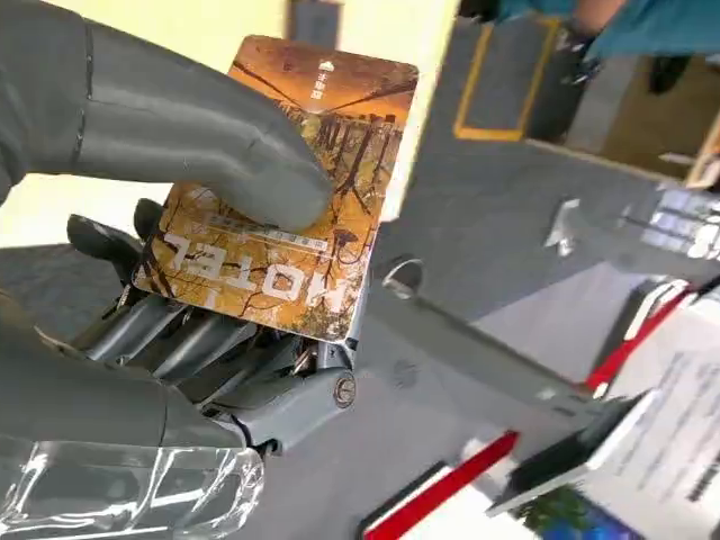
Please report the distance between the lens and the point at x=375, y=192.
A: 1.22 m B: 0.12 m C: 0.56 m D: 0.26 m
B: 0.12 m
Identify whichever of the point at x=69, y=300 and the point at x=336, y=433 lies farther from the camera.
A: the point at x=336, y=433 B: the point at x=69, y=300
A: the point at x=336, y=433
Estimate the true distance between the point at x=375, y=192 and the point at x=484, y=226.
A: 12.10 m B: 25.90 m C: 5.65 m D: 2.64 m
D: 2.64 m
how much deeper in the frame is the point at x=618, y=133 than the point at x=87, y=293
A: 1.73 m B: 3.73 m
A: 1.73 m
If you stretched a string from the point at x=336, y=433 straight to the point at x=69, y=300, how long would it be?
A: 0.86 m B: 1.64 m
B: 1.64 m
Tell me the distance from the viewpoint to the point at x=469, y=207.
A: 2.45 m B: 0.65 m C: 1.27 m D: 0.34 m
A: 2.45 m
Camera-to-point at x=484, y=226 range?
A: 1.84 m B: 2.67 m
B: 2.67 m
